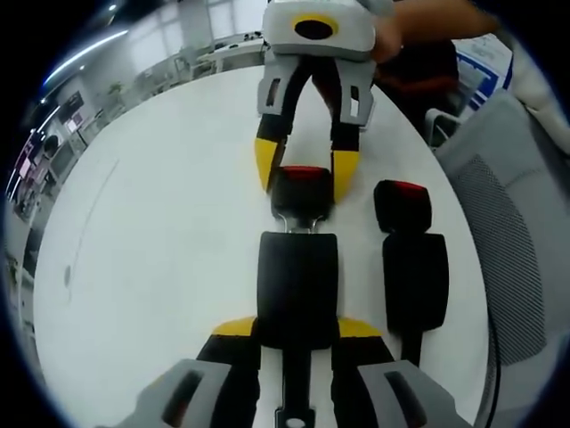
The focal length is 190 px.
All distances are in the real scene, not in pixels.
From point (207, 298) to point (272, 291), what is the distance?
0.195 ft

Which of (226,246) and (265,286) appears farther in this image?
(226,246)

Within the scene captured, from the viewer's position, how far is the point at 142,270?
0.135m

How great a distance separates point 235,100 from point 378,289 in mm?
364

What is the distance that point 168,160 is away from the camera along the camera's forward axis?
0.207 m

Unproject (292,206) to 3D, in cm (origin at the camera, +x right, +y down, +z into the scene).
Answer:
(0.0, -1.5, 14.6)

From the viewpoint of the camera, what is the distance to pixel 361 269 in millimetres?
139

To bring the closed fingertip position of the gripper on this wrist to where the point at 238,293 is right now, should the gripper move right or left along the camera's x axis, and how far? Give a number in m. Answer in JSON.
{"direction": "left", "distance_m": 0.044}

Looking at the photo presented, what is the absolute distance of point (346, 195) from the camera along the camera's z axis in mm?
173

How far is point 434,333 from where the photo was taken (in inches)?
4.25

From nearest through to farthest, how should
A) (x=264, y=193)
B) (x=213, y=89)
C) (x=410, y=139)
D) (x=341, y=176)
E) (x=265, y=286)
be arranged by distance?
1. (x=265, y=286)
2. (x=341, y=176)
3. (x=264, y=193)
4. (x=410, y=139)
5. (x=213, y=89)

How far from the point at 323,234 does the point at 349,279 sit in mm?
43

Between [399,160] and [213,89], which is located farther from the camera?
[213,89]

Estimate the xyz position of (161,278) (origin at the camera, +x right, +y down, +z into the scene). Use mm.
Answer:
(-115, 46, 133)

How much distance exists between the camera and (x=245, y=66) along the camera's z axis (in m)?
1.376

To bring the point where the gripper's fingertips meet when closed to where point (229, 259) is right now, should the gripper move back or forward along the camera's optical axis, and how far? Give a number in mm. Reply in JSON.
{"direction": "forward", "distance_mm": 30}

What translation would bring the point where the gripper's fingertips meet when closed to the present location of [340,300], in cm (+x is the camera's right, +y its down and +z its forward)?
(3.3, -0.4, 1.4)

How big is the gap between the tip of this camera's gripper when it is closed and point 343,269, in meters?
0.050

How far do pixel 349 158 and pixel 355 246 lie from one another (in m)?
0.072

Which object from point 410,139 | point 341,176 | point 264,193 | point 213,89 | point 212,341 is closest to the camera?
point 212,341

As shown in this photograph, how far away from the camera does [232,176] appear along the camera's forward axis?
0.610 feet

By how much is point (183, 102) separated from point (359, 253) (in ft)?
1.550

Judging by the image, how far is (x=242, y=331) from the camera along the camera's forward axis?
8.8 cm

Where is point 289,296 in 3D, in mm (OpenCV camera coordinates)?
(-2, 43, 110)

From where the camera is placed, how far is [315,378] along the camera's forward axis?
0.101m

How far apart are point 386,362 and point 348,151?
5.57 inches

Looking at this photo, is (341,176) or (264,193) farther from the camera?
(264,193)
